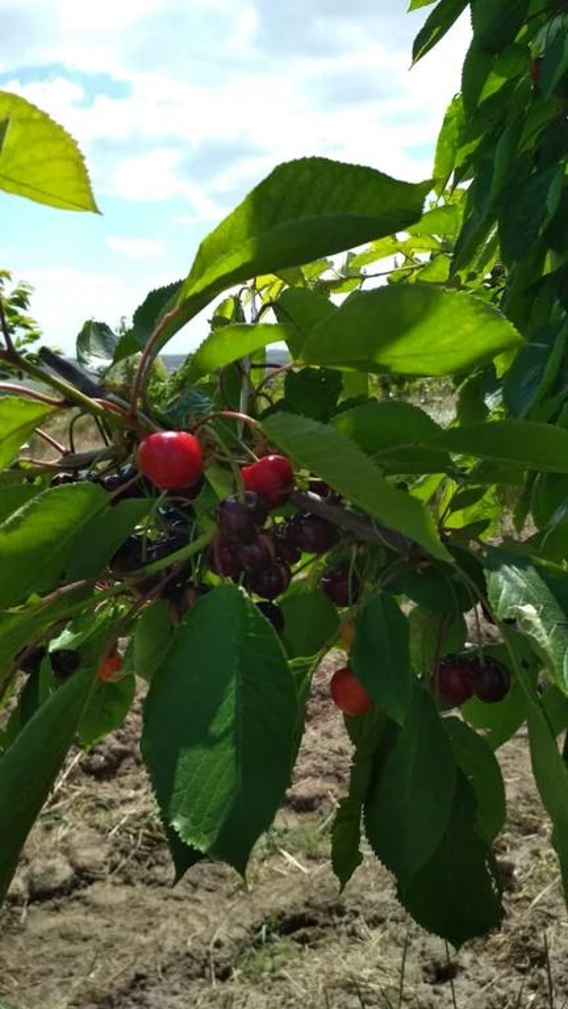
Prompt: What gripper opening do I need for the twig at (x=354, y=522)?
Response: 8mm

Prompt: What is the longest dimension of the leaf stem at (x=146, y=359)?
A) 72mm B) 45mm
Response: B

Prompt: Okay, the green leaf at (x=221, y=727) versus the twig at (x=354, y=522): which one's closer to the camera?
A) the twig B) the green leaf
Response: B

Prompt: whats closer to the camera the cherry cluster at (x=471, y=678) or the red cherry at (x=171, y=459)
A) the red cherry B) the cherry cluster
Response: A

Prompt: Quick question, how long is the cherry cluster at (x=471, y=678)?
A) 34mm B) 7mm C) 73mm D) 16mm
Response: A

